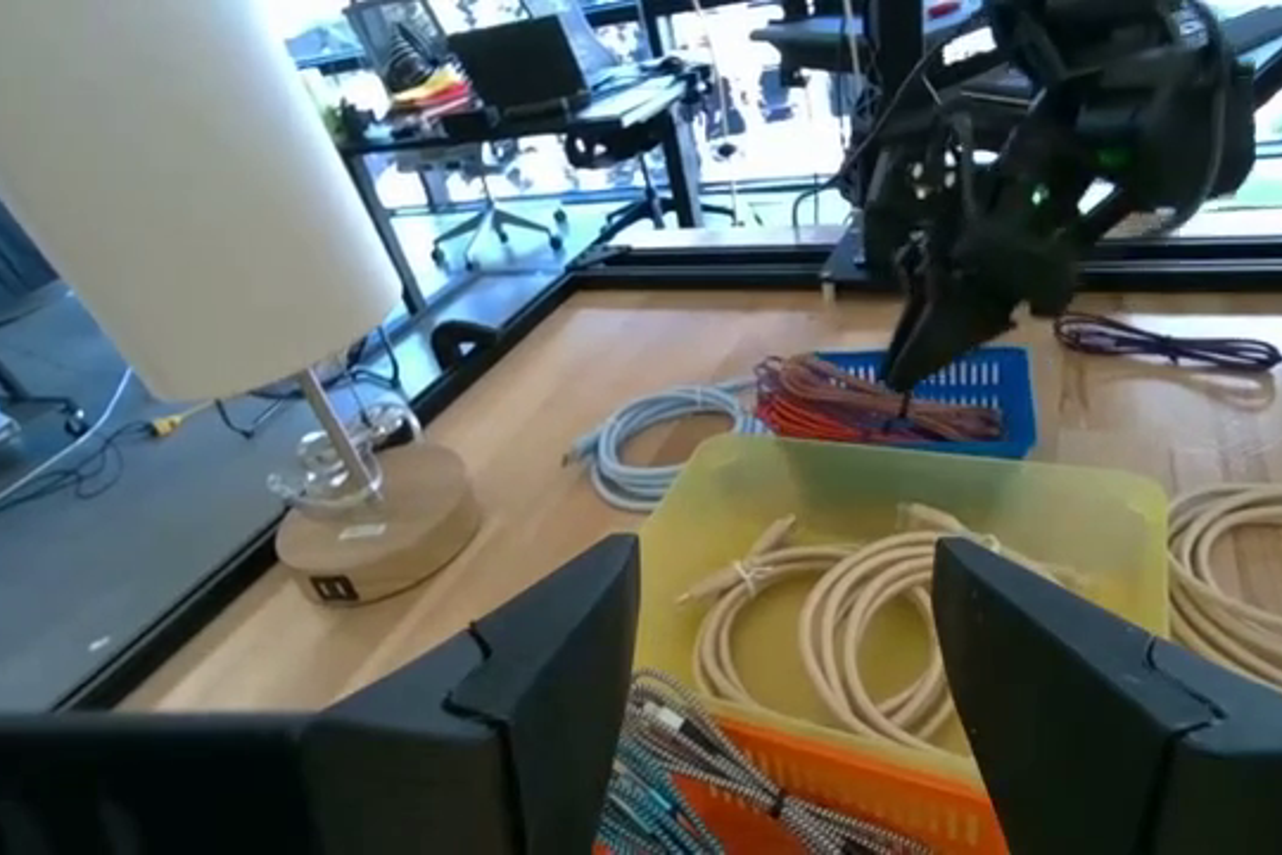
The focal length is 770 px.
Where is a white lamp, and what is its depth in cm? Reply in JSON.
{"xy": [131, 119], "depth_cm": 35.1}
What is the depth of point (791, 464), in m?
0.479
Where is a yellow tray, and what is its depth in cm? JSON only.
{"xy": [1076, 514], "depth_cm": 41.0}
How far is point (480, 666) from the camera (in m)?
0.068
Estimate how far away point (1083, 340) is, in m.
0.610
